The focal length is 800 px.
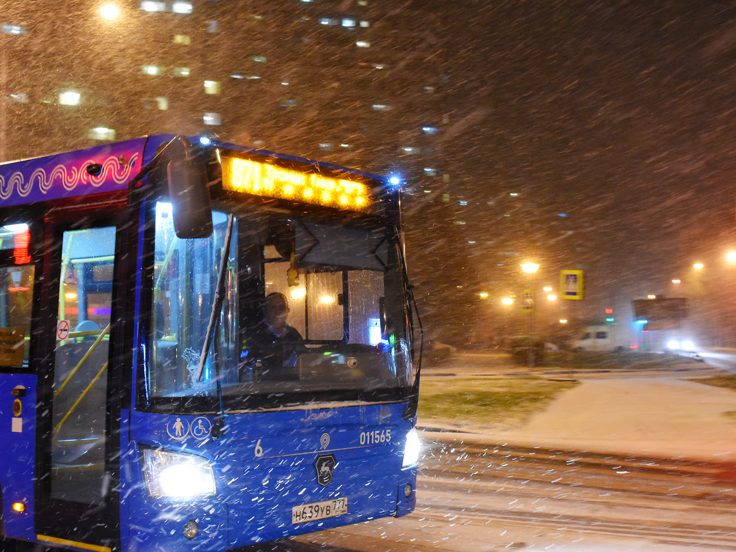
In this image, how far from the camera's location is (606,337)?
185 ft

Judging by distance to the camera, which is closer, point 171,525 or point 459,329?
point 171,525

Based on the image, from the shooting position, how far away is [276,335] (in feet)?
17.7

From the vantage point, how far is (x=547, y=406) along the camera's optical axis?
17409 millimetres

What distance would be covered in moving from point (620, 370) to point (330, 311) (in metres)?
28.9

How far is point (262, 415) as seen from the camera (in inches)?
202

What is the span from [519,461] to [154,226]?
7444mm

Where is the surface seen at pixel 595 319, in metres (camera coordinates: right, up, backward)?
(17.43, -3.34, -60.76)

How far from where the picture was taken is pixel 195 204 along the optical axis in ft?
15.5

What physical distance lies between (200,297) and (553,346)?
42194mm

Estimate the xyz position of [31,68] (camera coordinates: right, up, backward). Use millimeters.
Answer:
(-23375, 14457, -55945)

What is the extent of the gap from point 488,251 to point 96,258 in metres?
38.9

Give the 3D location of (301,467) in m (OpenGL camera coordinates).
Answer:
(-0.44, -1.27, -5.29)

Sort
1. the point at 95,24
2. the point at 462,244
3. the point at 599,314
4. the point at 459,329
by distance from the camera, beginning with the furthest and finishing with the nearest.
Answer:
the point at 599,314, the point at 459,329, the point at 462,244, the point at 95,24

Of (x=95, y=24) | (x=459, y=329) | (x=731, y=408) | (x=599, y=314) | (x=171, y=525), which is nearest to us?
(x=171, y=525)

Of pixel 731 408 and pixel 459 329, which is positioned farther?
pixel 459 329

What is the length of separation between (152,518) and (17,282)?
218cm

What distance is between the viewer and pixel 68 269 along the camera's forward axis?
18.5ft

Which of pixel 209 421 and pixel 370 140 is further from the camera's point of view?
pixel 370 140

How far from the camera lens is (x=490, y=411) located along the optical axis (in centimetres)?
1703

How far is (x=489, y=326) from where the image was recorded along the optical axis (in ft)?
184

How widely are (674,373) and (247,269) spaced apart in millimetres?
27183

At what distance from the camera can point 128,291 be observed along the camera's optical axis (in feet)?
16.8
